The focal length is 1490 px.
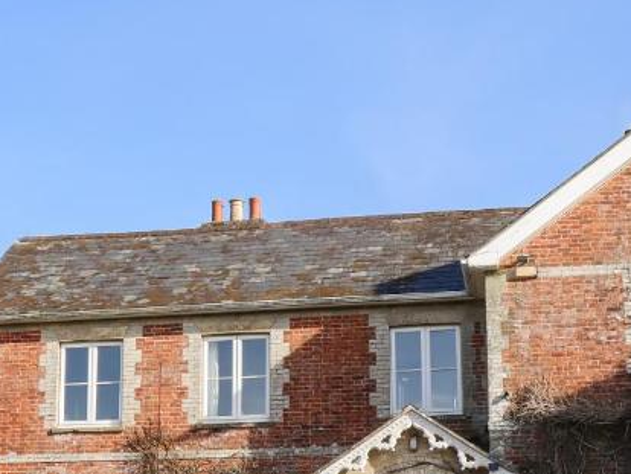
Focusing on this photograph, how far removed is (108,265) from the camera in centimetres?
2946

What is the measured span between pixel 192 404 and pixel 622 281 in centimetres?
780

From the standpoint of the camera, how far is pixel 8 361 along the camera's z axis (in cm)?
2776

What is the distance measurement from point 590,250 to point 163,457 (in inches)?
324

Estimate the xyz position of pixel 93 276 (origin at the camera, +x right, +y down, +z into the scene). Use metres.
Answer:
(-4.33, 0.76, 29.04)

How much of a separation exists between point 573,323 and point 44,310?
9749 mm

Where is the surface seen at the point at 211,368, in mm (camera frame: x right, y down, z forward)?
(-1900, 2392, 27253)

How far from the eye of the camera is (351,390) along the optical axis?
1043 inches

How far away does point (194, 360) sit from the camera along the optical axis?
27218 mm

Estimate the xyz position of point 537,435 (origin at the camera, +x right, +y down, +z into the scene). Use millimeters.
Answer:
(3515, 3161, 24076)

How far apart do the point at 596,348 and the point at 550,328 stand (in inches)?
30.7

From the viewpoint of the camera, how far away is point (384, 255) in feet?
93.0

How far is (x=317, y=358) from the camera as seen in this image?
2678 centimetres

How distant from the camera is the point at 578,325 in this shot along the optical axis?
80.9 ft

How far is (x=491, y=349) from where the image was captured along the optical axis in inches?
969

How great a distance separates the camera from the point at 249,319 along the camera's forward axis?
2728cm

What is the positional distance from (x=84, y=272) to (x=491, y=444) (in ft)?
30.8

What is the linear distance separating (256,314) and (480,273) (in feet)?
14.2
